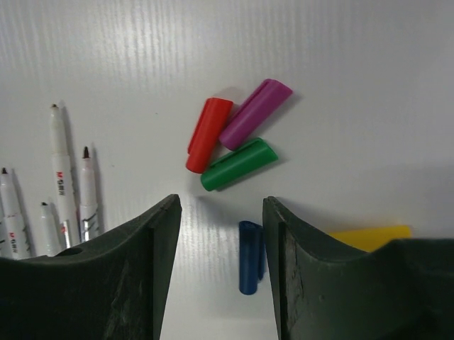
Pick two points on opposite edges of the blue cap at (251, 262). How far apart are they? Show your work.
Physical span ≈ 4.3 cm
Opposite edges: (251, 221), (252, 294)
Span in pixels = √((252 - 251)² + (294 - 221)²) = 73 px
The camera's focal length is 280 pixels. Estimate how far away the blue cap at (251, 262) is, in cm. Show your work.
Depth = focal length · physical span / span in pixels = 280 · 4.3 / 73 = 16.5 cm
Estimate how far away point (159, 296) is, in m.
0.106
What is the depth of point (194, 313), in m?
0.177
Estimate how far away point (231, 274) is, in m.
0.165
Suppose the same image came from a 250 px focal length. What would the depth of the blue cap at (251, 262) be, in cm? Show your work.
Depth = focal length · physical span / span in pixels = 250 · 4.3 / 73 = 14.7 cm
